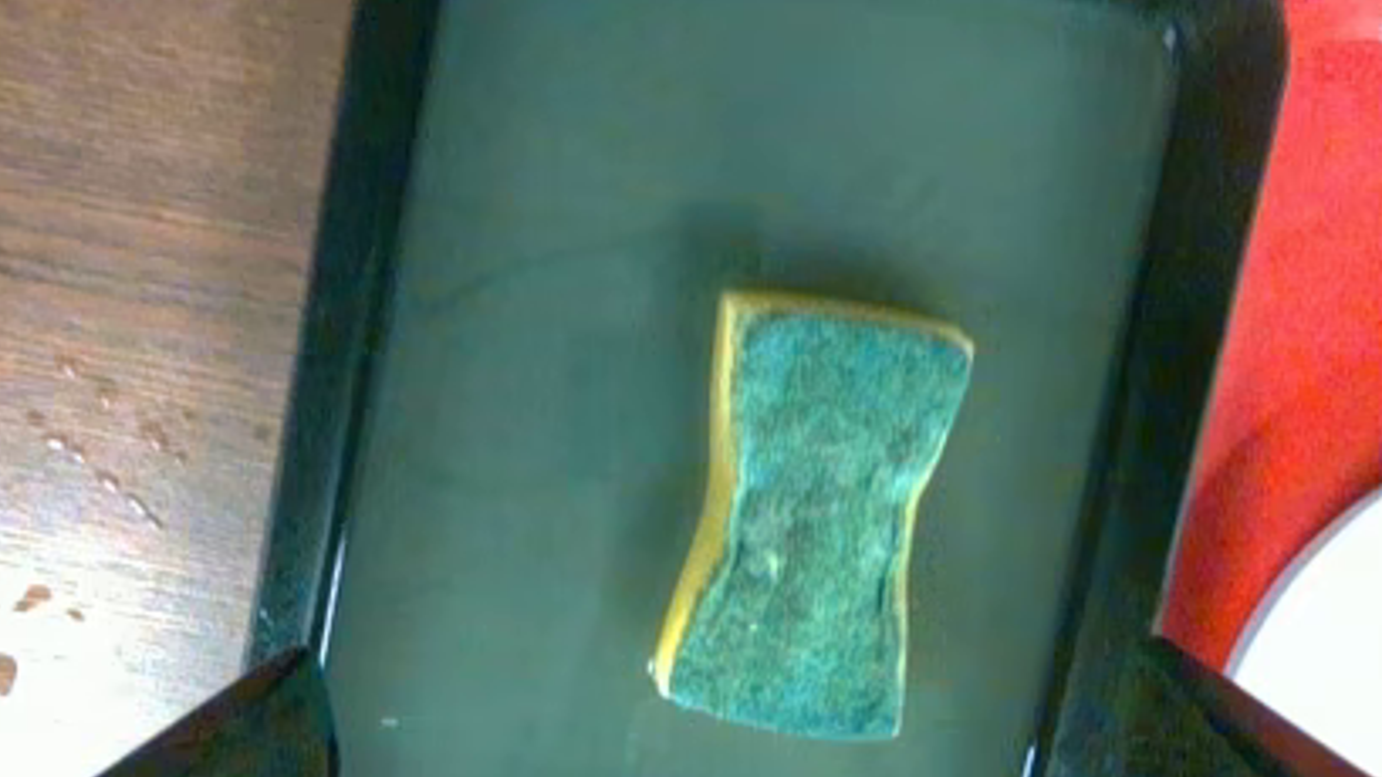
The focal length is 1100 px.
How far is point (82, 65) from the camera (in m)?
0.258
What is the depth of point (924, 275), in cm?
26.3
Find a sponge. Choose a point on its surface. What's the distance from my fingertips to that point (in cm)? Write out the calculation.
Where the fingertips would meet: pixel (722, 704), depth ≈ 9.5 cm
Sponge: pixel (839, 376), depth ≈ 23.9 cm
Ahead = object depth − fingertip depth = 23.9 − 9.5 = 14.4 cm
Right of the fingertips ≈ 2.4 cm
Down from the fingertips ≈ -2.1 cm
Distance = √(ahead² + right² + down²) = √(14.4² + 2.4² + (-2.1)²) = 14.7 cm
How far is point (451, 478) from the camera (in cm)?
26.2
